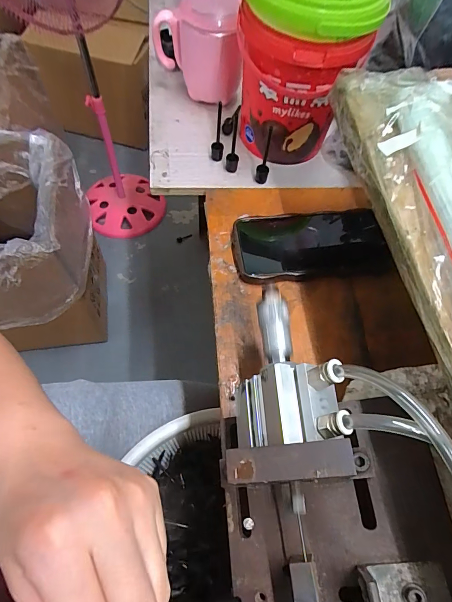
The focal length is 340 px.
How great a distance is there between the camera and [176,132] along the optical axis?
0.482 meters

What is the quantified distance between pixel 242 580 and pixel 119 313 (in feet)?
3.384

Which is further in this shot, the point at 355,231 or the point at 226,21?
the point at 355,231

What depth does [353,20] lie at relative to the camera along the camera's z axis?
34.6 cm

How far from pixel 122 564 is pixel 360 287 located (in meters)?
0.325

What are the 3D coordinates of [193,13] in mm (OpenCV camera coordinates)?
(-35, -301, 439)

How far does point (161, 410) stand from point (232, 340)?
0.214 metres

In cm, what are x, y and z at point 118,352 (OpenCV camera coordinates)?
(-34.4, 17.9, 108.5)

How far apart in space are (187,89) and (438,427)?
499mm

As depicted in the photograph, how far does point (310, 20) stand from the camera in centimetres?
34.0

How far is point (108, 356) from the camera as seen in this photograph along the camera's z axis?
107.5 cm

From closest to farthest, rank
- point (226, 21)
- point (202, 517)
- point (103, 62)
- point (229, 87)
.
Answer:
point (202, 517), point (226, 21), point (229, 87), point (103, 62)

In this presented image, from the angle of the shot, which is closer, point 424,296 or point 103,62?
point 424,296

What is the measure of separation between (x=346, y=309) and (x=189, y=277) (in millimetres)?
899

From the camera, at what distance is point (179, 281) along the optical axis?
1.209 metres

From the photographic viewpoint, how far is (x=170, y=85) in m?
0.529

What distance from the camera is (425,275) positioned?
0.696ft

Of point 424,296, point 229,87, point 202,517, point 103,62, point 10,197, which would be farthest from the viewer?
point 103,62

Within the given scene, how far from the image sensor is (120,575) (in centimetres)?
11.6

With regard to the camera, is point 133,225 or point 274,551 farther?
point 133,225

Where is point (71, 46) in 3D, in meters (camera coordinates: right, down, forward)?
(-0.482, -0.763, 1.236)

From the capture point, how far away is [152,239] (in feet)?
4.267

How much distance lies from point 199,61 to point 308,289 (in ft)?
1.051
